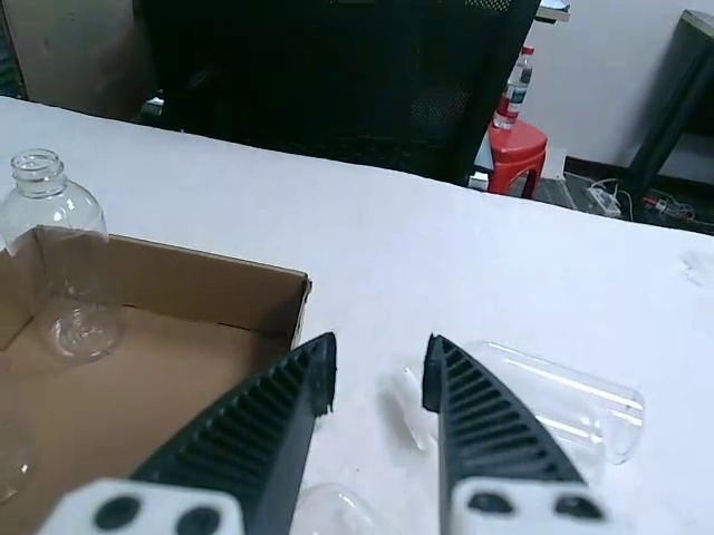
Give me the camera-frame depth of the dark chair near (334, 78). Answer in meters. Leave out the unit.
0.563
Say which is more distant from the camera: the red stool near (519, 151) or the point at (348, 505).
red stool near (519, 151)
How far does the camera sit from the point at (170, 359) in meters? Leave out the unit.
0.282
